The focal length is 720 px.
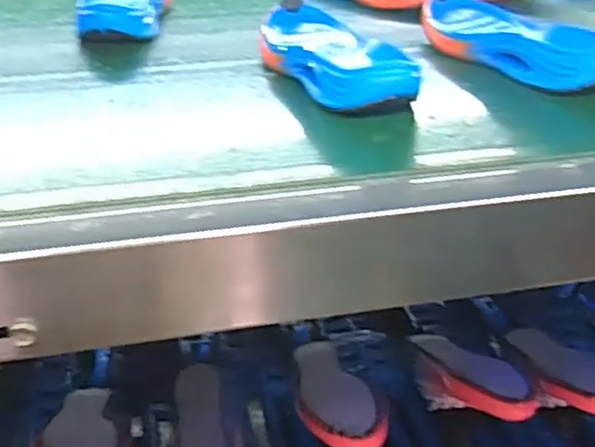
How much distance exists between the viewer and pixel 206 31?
82.5cm

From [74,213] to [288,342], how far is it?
0.542m

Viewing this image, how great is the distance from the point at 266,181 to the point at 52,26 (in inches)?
17.58

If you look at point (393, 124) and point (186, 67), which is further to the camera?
point (186, 67)

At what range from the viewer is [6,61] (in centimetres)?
72.2

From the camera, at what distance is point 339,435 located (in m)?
0.707

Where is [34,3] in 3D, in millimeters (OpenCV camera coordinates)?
(-326, -272, 902)

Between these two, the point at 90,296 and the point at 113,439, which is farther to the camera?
the point at 90,296

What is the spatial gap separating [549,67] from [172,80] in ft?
1.150

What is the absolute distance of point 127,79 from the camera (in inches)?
27.77

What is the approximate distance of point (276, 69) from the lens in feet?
2.268

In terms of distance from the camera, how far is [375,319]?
1.033m

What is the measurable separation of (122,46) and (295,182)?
1.218 ft

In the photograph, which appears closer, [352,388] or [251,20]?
[352,388]

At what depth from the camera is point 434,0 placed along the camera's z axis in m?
0.803

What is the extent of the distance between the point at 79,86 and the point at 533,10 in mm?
565

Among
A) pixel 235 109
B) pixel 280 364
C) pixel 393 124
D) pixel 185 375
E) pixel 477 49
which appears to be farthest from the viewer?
pixel 280 364

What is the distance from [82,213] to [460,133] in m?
0.483

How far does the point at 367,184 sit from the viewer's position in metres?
0.498

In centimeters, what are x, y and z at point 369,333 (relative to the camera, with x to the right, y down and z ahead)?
(9.9, 15.1, 99.2)

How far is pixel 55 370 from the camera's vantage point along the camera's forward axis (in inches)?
36.74

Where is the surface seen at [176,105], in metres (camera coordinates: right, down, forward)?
(-0.108, -0.105, 0.648)

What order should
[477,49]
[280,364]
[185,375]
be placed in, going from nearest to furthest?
[477,49]
[185,375]
[280,364]
